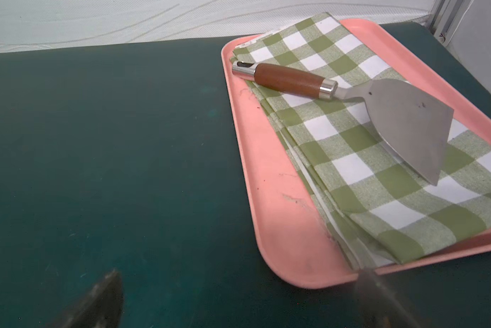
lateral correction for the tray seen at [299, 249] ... Right.
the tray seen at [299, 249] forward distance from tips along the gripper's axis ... 59 mm.
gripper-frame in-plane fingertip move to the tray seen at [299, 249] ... 45 mm to the right, 46 mm down.
